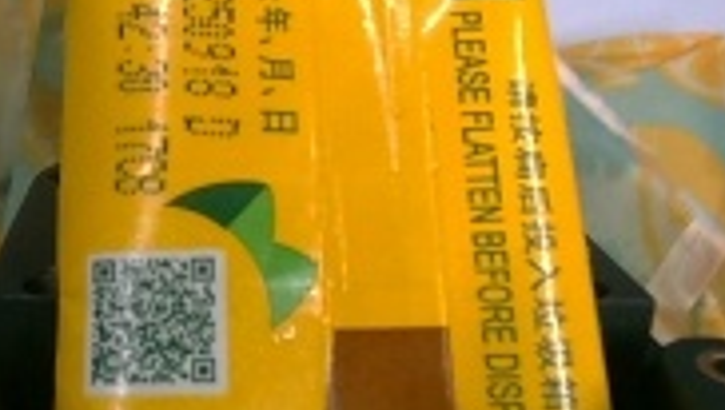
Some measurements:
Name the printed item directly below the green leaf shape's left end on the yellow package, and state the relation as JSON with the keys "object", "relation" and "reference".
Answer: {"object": "QR code", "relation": "below", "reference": "green leaf shape"}
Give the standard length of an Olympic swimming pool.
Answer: An Olympic swimming pool is 50 metres long.
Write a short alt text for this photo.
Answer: A close-up of a shiny yellow package printed with a code, a leaf design and text in Chinese and English.
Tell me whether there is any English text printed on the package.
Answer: Yes, there is.
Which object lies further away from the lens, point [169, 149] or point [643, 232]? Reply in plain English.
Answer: point [643, 232]
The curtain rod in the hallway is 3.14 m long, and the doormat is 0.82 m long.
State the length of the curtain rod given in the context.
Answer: The curtain rod is 3.14 m long.
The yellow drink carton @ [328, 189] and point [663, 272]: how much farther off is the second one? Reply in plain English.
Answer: Estimated 9.1 centimetres.
